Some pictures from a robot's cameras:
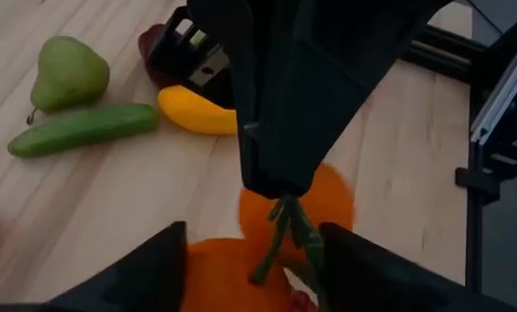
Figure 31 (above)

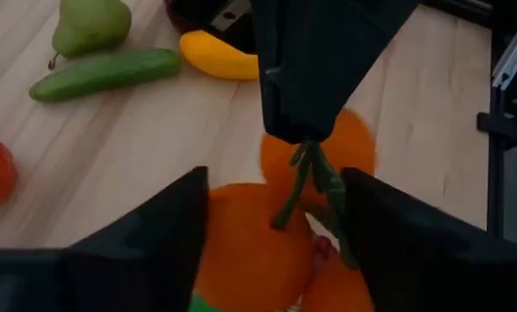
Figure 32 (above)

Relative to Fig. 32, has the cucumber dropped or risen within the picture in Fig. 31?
Dropped

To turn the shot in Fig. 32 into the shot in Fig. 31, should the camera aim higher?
Yes

